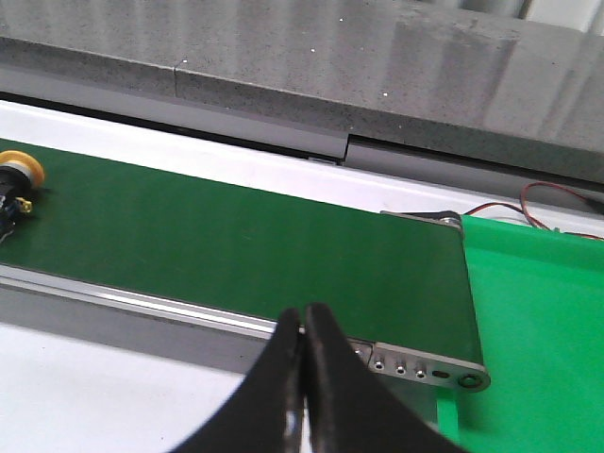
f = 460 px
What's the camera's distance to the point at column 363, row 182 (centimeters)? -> Roughly 60.5 cm from the viewpoint.
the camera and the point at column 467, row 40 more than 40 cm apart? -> yes
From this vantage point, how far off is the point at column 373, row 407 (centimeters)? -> Around 7.0 cm.
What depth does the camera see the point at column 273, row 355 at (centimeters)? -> It's about 8.7 cm away.
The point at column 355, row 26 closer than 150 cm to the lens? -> yes
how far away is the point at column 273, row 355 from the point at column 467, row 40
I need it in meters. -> Looks like 0.900 m.
